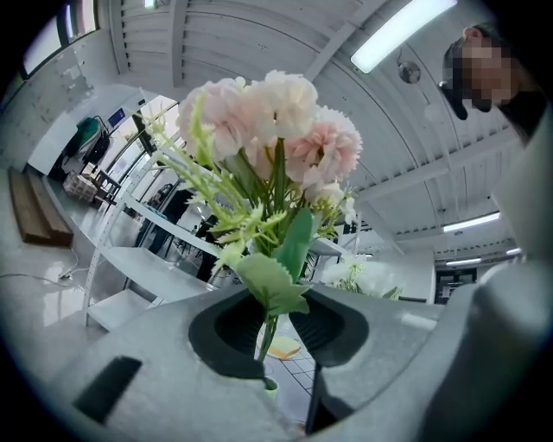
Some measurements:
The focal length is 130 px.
The point at (x=182, y=264) is how far from the camera?
1. 6.11 m
2. 1.71 m
3. 3.23 m
3
Give me the range from the camera to the point at (x=391, y=186).
1. 7.10 m
2. 3.50 m
3. 1.72 m
3
Does the camera see the point at (x=378, y=243) from a shorter distance than the point at (x=389, y=158)?
1. Yes
2. No
2
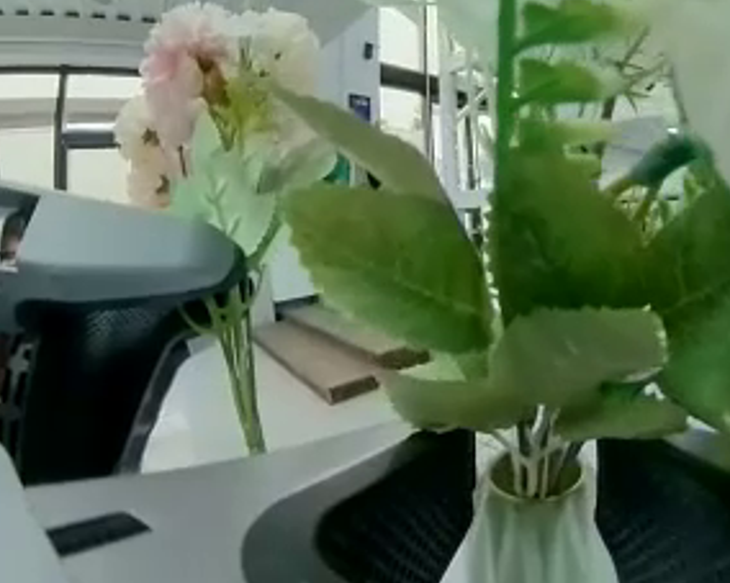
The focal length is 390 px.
The point at (x=407, y=68) is how far from the camera?
1. 4.12 m
2. 0.55 m
3. 2.10 m
4. 1.07 m
1
Give me the range from the camera to the point at (x=404, y=104).
1. 4.27 m
2. 41.96 m
3. 19.58 m
4. 9.14 m
1
Does the camera see the point at (x=379, y=68) from a shorter distance than the point at (x=278, y=355)?
1. Yes
2. No
2
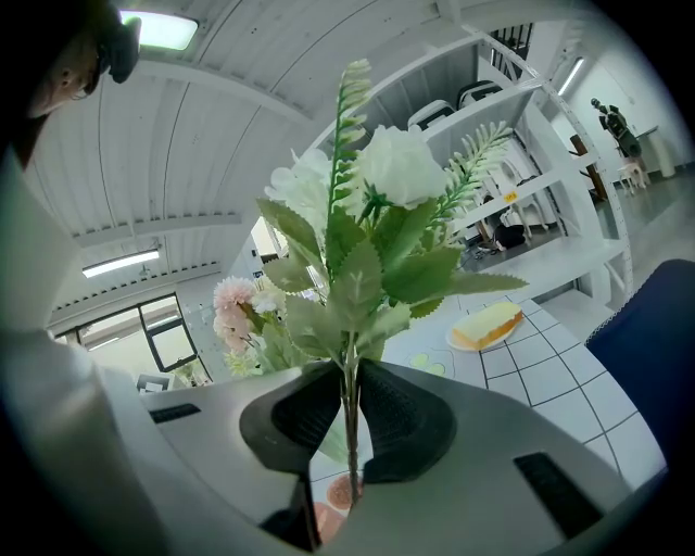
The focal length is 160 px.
The point at (x=277, y=163) is how far from the camera?
1. 1.87 m
2. 0.64 m
3. 3.18 m
4. 1.10 m
1
Give me the range from the camera to the point at (x=357, y=324).
1. 0.10 m
2. 0.18 m
1
Does the camera see the point at (x=215, y=192) from a shorter distance than the point at (x=240, y=269)?
1. Yes
2. No
1
